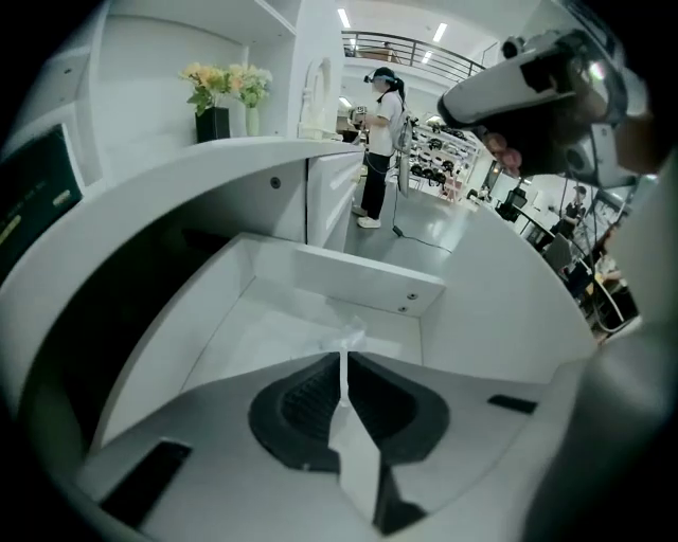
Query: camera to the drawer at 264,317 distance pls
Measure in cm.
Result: 22 cm.
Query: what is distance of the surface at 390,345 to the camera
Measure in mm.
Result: 215 mm.
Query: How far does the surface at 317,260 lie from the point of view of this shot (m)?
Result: 0.22 m.
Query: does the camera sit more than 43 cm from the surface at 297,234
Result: No.
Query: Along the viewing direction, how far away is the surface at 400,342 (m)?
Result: 0.22 m.
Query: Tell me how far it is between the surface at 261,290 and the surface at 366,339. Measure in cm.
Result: 18 cm.
